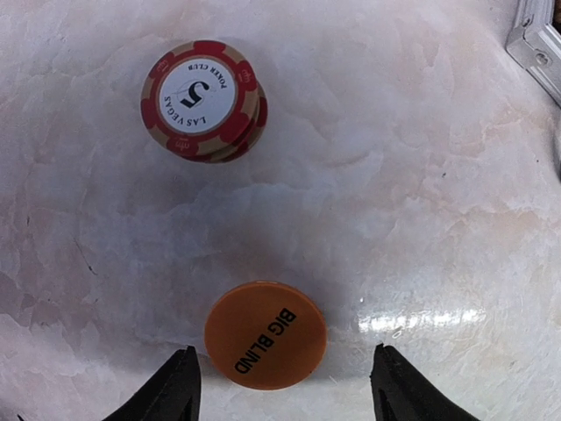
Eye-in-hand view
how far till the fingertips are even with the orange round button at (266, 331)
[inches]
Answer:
approx. 0.4 in
